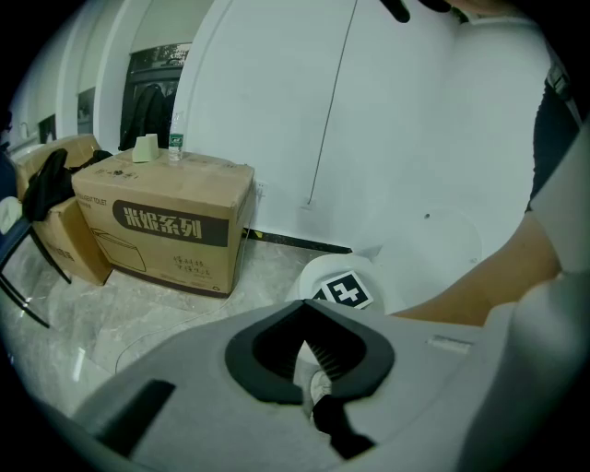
Operator: Find a black strip. Give the pixel, then the depth in inches. (Use "null" if it's out of view.)
Robot: (296, 242), 44.1 inches
Operator: Depth of the surface at (362, 296) from the viewer?
Robot: 7.6 inches
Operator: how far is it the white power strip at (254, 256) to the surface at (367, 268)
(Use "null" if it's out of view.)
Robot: null
Operator: what is distance between the surface at (261, 227) and the surface at (224, 198)
Robot: 26.7 inches
